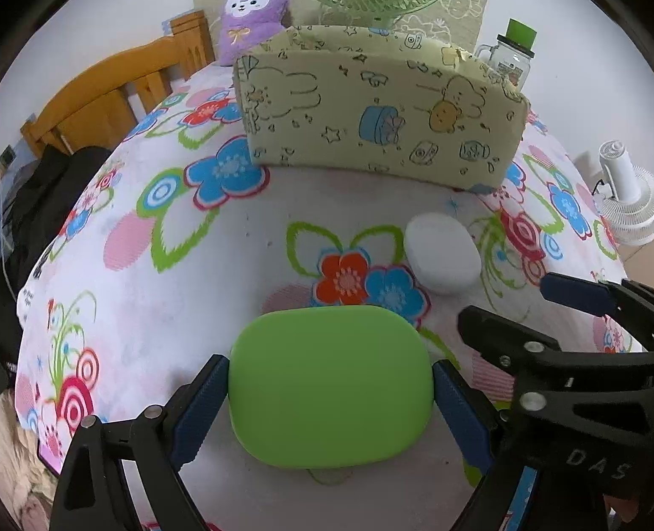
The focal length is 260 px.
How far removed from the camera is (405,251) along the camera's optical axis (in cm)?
16.2

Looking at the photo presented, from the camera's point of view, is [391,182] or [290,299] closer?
[290,299]

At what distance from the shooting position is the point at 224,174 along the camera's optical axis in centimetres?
19.7

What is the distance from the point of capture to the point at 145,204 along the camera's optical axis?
18.5 cm

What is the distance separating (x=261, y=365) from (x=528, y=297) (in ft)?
0.602

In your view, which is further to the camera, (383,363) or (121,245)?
(121,245)

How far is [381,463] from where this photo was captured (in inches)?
4.00

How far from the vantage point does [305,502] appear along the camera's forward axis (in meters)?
0.091

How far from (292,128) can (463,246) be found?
0.454ft

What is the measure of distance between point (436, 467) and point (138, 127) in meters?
0.487

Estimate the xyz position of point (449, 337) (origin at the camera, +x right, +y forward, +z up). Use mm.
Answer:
(71, 135, -41)

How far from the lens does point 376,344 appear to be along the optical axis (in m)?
0.108

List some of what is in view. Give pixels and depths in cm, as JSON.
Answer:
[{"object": "flat green case", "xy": [329, 384], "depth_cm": 9.9}]

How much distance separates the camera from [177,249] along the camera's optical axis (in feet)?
0.529

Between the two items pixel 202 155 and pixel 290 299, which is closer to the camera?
pixel 290 299

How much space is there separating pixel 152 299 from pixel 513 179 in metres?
0.340

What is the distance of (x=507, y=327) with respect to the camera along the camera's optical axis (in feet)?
0.269

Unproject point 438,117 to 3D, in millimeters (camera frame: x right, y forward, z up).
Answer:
(71, 137, 97)
